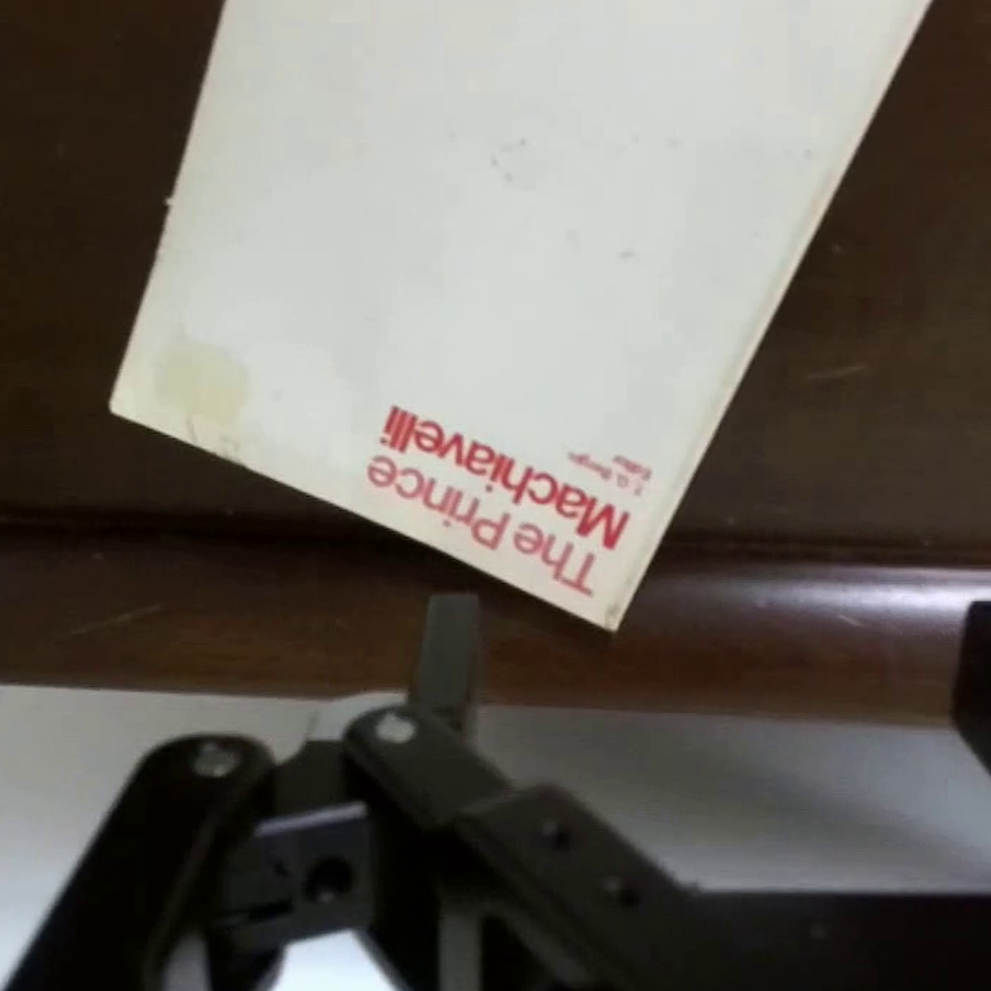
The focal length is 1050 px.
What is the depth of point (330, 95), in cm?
21.6
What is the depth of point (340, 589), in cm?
25.7
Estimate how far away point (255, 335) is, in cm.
23.0
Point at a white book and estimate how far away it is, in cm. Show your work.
Location: (514, 231)
Edge pixels: (207, 69), (772, 317)
Size in the image = sqrt((772 - 207)**2 + (317 - 69)**2) = 617 px
Physical size ~ 12.8 cm
Depth = focal length * physical size / size in the image = 1050 * 12.8 / 617 = 21.8 cm
